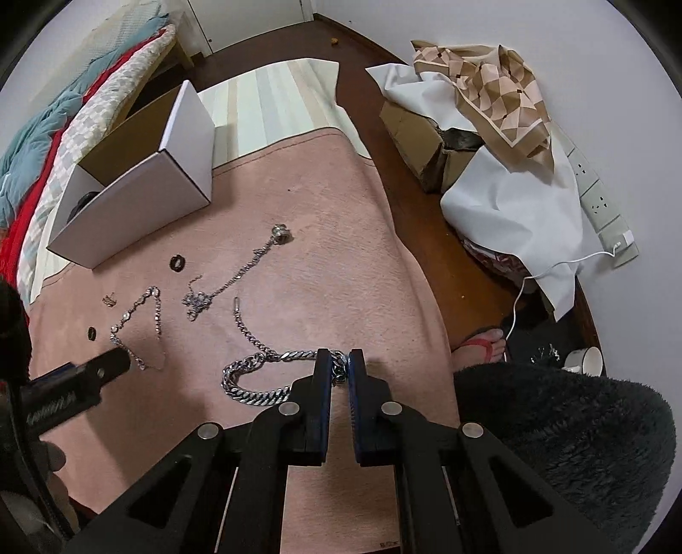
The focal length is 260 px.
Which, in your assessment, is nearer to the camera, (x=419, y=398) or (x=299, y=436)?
(x=299, y=436)

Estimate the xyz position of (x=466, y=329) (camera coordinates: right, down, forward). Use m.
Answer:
(0.299, 0.094, 0.561)

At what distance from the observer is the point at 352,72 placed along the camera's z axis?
90.9cm

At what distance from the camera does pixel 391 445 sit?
0.206 ft

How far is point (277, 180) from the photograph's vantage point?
7.45 inches

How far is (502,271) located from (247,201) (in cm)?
53.2

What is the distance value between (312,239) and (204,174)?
0.115 meters

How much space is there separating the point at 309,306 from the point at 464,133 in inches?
22.86

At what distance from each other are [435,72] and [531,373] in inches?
29.18

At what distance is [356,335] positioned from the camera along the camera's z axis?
0.496 feet

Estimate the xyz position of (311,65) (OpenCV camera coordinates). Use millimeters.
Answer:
(-39, -313, 266)

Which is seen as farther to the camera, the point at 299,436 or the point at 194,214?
the point at 194,214

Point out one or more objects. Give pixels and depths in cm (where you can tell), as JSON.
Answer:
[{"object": "pendant chain", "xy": [281, 233]}, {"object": "heavy curb chain", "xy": [261, 398]}, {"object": "pink mat", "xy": [341, 205], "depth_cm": 17.6}, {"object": "patterned scarf", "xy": [490, 81]}, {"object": "thin tangled chain", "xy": [200, 301]}]

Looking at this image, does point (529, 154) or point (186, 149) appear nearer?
point (186, 149)

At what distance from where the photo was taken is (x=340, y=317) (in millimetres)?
155

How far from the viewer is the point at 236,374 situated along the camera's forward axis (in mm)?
151

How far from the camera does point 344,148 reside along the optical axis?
0.194m

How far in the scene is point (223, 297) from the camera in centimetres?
16.6
